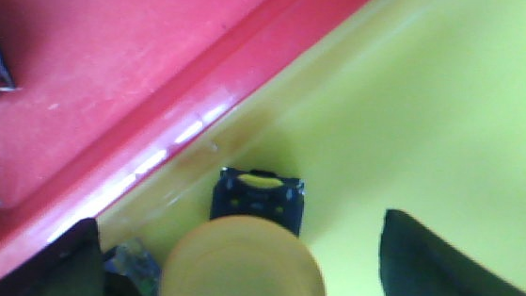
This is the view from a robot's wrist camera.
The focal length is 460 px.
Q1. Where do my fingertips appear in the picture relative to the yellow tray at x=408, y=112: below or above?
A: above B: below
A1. B

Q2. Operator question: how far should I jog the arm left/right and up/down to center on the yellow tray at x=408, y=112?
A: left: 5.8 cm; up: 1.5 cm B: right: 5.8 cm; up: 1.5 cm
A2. B

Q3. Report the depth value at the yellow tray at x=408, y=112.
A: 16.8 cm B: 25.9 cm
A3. A

